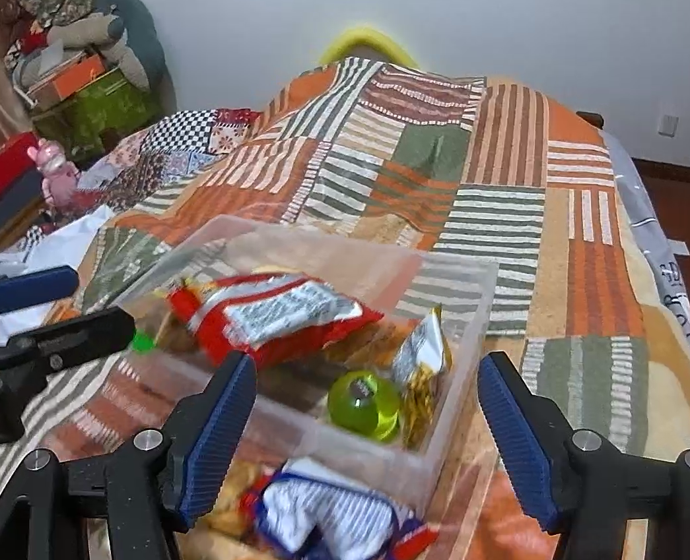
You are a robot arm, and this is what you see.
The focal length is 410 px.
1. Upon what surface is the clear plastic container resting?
It is resting on a bed covered with a multicoloured patchwork-patterned cover.
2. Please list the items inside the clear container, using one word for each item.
Packet, ball, wrapper
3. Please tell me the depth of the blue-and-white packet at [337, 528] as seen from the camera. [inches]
6.6 in
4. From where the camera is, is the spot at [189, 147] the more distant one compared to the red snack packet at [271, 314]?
yes
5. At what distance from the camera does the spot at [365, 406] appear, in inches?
9.2 in
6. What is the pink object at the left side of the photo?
A pink toy figure
